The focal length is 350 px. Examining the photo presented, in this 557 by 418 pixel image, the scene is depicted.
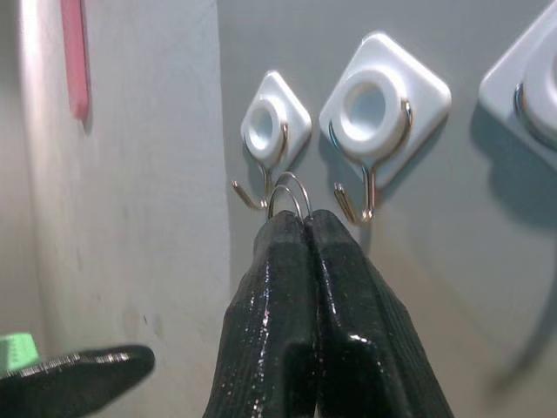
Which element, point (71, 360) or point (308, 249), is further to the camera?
point (71, 360)

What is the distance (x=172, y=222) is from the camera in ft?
0.917

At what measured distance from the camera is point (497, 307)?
10.2cm

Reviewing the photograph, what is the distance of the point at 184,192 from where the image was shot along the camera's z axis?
25.7cm

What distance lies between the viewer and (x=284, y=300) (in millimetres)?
62

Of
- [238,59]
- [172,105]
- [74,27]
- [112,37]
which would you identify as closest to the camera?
[238,59]

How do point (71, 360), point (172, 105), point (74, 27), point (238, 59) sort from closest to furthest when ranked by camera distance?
point (71, 360), point (238, 59), point (172, 105), point (74, 27)

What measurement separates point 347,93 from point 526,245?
0.072 metres

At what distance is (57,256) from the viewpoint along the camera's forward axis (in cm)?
77.5

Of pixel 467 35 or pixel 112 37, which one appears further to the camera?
pixel 112 37

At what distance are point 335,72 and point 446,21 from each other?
4.4 centimetres

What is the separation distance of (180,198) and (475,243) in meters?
0.207

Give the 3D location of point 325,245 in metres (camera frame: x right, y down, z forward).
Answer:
(0.010, 0.009, 0.075)

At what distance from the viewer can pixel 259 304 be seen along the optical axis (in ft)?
0.203

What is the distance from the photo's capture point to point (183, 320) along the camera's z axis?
0.279 m

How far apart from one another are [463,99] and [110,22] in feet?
1.269

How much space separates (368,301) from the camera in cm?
6.3

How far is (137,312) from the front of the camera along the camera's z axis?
0.369 metres

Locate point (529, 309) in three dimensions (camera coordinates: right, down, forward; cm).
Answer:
(6.9, 2.9, 9.6)

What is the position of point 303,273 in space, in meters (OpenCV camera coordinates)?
(0.005, 0.013, 0.068)

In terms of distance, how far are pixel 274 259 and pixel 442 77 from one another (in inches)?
3.18

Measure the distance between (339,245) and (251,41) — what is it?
14.4cm
